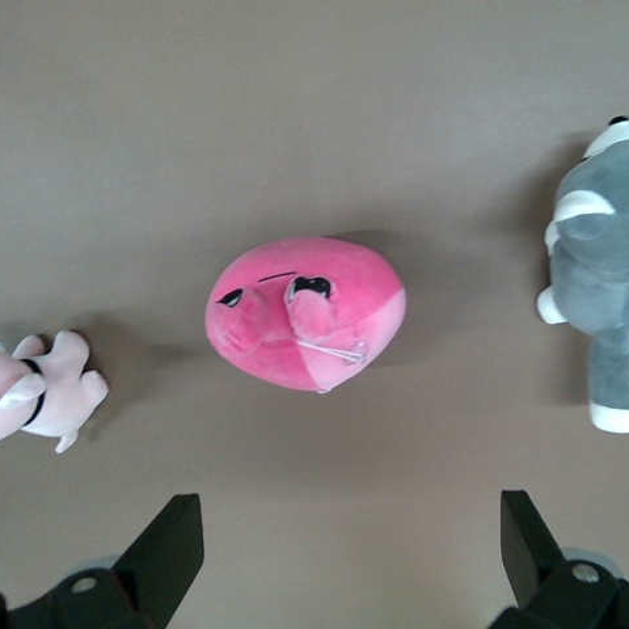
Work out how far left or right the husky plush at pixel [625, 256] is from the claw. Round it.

20 centimeters right

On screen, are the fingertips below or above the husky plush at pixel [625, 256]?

below

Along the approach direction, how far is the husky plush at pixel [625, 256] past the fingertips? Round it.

23 centimeters

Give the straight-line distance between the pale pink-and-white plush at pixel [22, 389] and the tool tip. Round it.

45 centimeters

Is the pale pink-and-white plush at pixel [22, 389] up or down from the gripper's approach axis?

down

